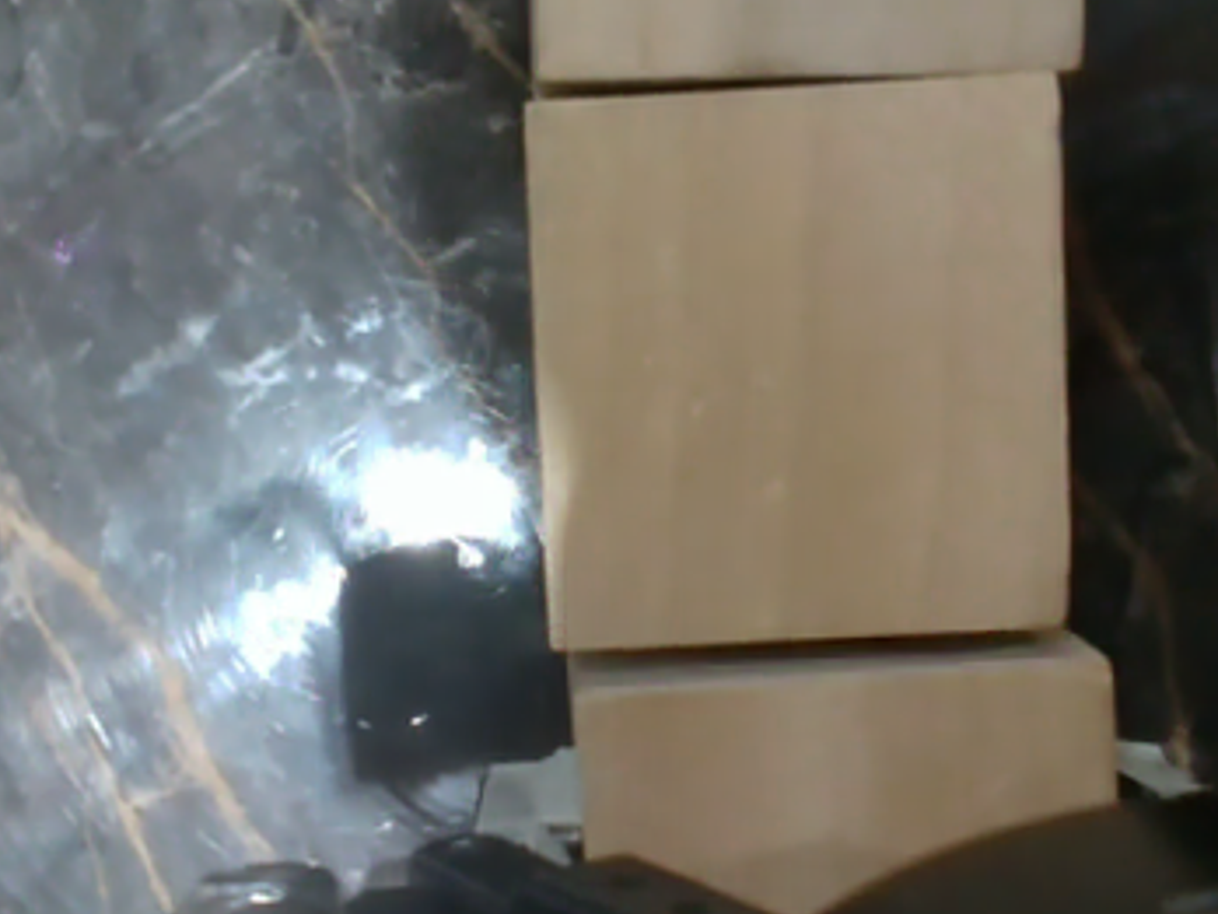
Question: The block at (796, 232) — how wide is it in reality, in centimetres? Roughly is fine. Say it as you would aloud.
Answer: Six centimetres.

